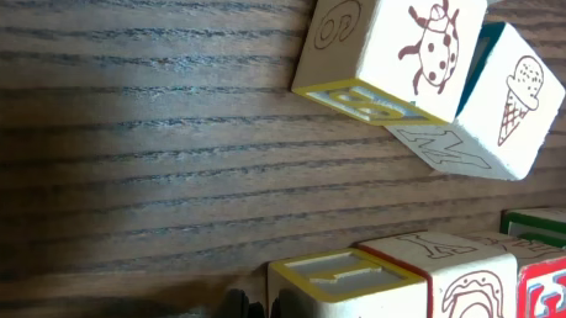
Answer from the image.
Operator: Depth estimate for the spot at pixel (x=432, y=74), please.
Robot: Around 9.2 centimetres.
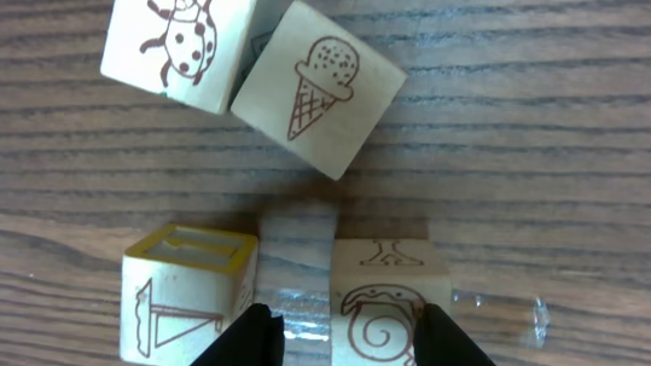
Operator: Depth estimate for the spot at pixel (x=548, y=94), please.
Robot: Around 11.3 centimetres.
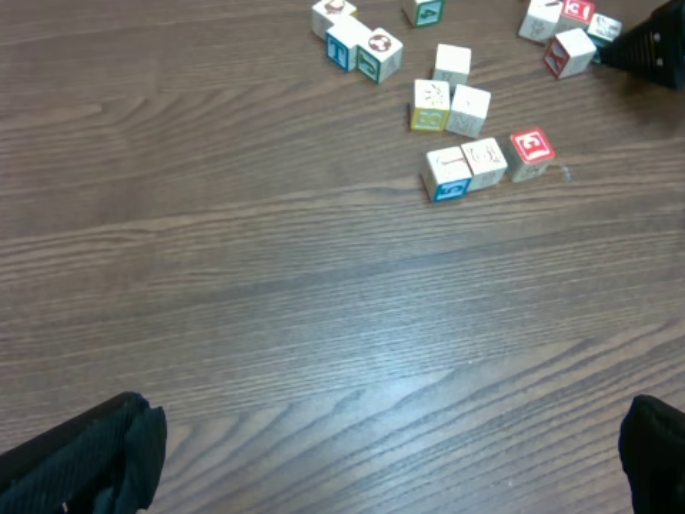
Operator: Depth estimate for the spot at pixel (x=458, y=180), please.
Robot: Around 36.1 centimetres.
